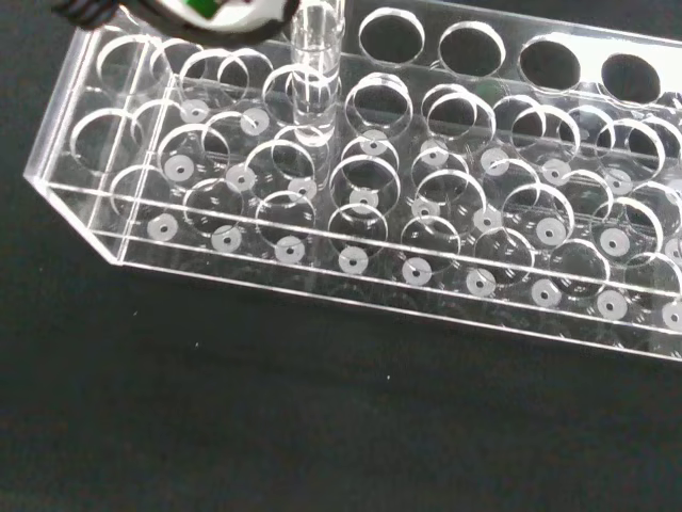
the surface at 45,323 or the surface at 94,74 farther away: surface at 45,323
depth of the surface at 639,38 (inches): 7.7
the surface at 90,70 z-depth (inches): 7.3
